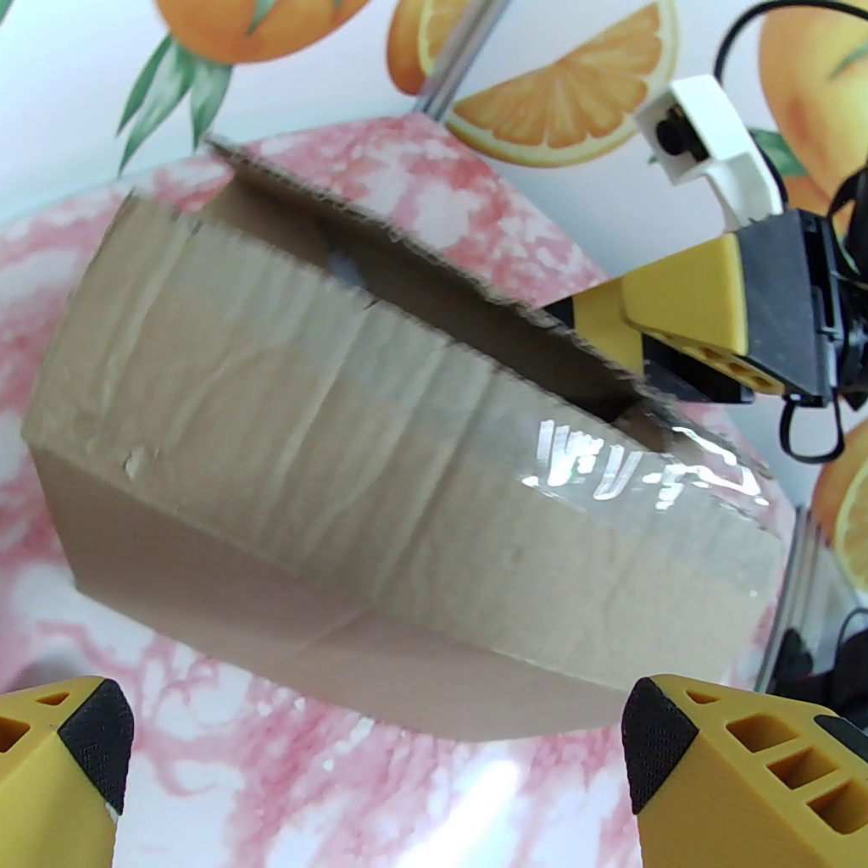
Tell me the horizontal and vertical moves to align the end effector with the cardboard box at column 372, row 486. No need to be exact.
Approximately 7 millimetres to the right and 15 millimetres up.
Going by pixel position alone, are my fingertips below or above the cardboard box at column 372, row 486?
In the frame, the fingertips are below the cardboard box at column 372, row 486.
